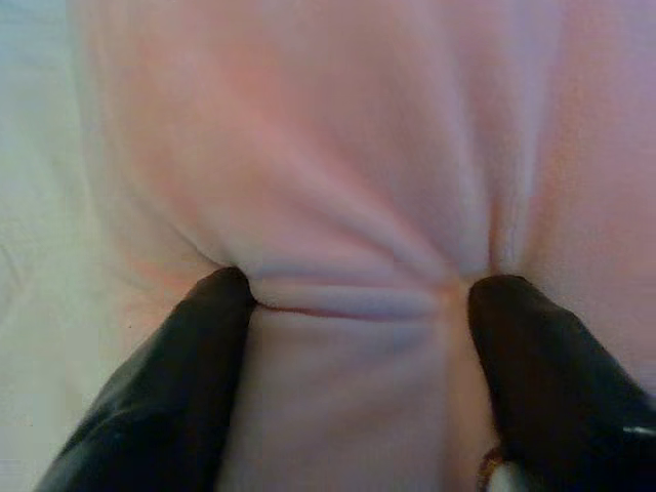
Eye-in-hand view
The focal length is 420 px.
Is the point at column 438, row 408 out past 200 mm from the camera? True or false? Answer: false
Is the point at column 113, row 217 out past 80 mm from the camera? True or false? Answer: true
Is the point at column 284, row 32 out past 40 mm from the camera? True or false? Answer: true
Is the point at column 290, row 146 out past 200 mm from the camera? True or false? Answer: false
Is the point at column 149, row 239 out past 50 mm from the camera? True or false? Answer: true
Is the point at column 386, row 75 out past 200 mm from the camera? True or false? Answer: false
